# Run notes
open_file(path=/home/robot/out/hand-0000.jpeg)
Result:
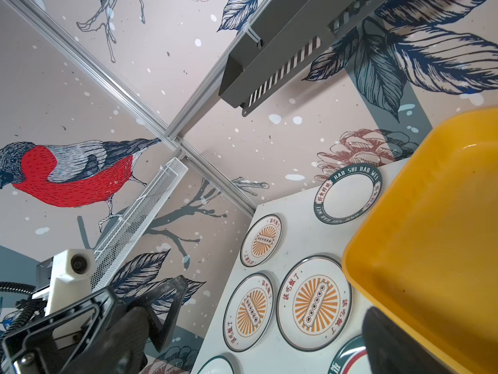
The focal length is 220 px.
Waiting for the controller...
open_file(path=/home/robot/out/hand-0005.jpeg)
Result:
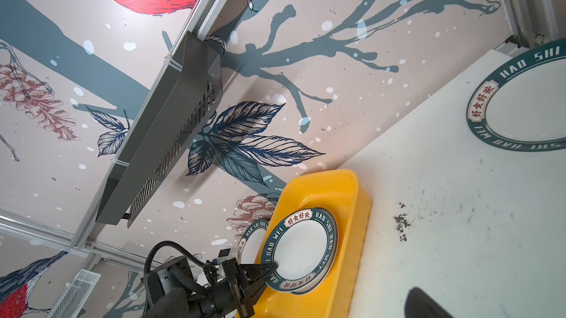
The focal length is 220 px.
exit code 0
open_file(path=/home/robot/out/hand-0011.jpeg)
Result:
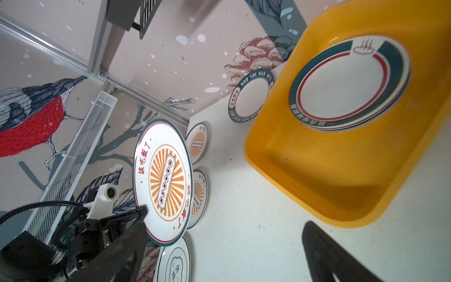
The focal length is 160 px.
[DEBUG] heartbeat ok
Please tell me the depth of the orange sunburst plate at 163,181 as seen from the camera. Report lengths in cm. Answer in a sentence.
In this image, the depth of the orange sunburst plate at 163,181 is roughly 24.7 centimetres.

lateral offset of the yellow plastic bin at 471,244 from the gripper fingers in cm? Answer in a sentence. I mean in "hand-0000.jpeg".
Laterally, the yellow plastic bin at 471,244 lies away from the gripper tips by 32.0 centimetres right.

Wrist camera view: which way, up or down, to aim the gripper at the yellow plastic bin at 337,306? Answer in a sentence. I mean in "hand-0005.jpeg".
To be aimed dead at the yellow plastic bin at 337,306, I should move in my camera view down.

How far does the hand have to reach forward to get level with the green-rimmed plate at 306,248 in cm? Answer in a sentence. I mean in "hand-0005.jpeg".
Along where the gripper points, the separation between its tips and the green-rimmed plate at 306,248 is 30.7 centimetres.

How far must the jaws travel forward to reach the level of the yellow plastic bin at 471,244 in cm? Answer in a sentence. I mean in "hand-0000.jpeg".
In the gripper's forward direction, the gap from the tips to the yellow plastic bin at 471,244 measures 19.0 centimetres.

